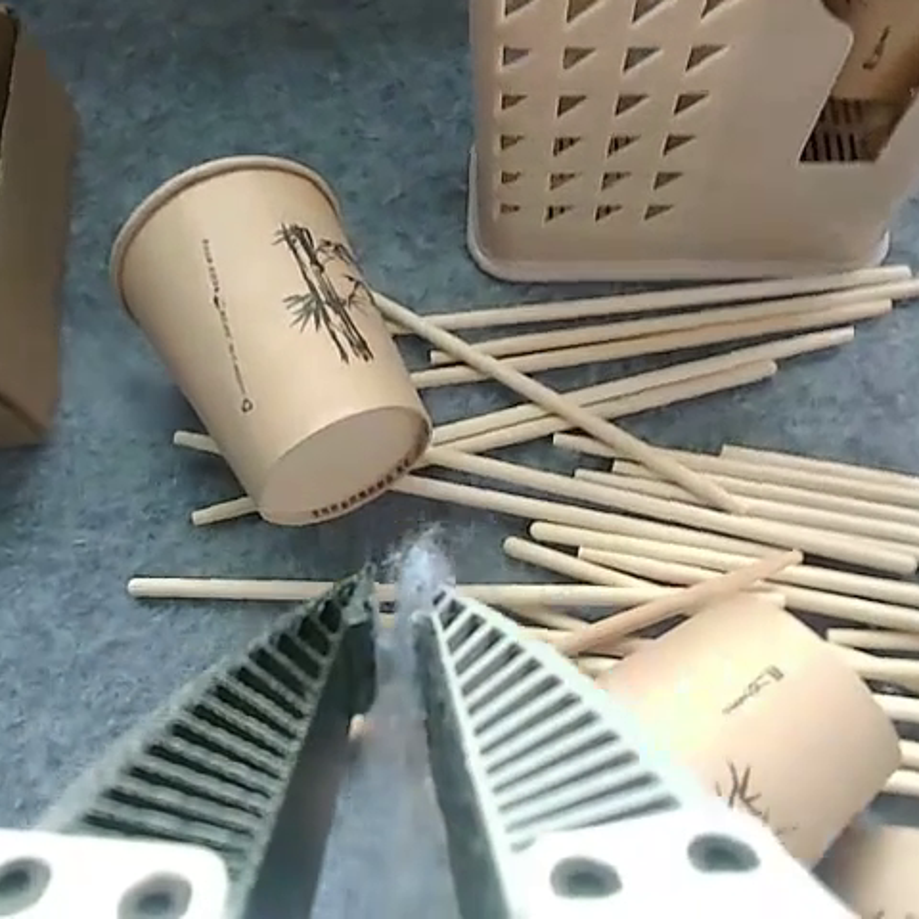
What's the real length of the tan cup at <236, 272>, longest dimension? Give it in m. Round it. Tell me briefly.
I'd put the tan cup at <236, 272> at 0.11 m.

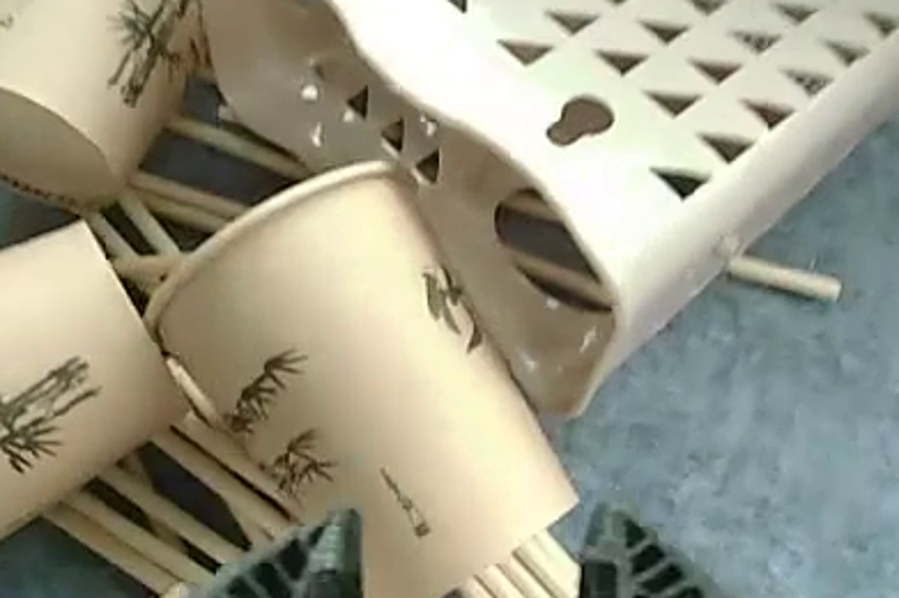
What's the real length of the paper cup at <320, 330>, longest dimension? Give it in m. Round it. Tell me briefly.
I'd put the paper cup at <320, 330> at 0.09 m.

